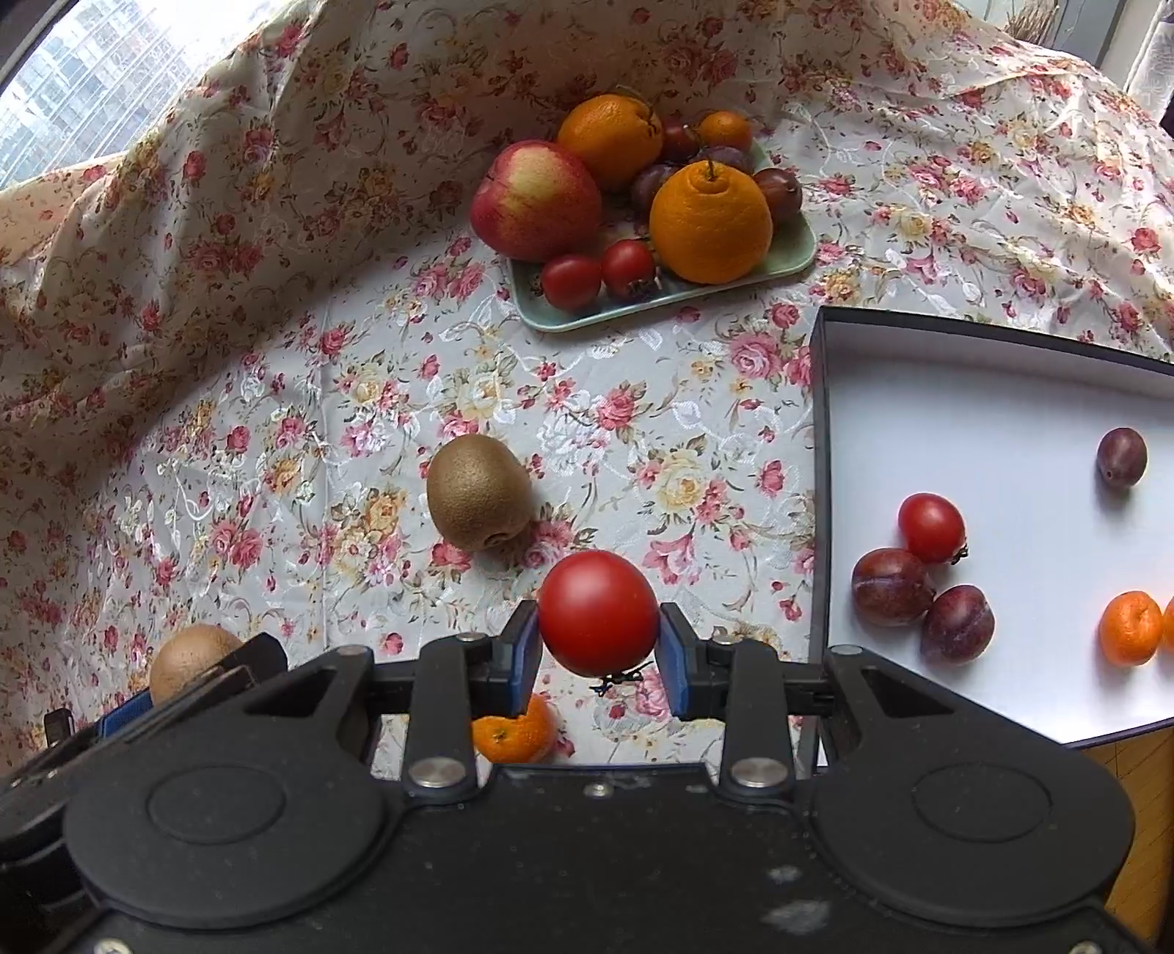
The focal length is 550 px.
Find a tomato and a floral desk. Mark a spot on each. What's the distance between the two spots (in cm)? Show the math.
Tomato: pixel (599, 613), depth ≈ 11.9 cm
Floral desk: pixel (294, 412), depth ≈ 33.1 cm
Offset in the image plane ≈ 22.4 cm
Depth offset = 33.1 − 11.9 = 21.2 cm
Straight-line distance = √(offset in the image plane² + depth offset²) = √(22.4² + 21.2²) = 30.8 cm
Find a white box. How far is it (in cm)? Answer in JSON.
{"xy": [954, 412], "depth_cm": 24.9}
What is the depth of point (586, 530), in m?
0.272
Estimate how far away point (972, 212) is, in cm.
28.1
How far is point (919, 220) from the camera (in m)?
0.274
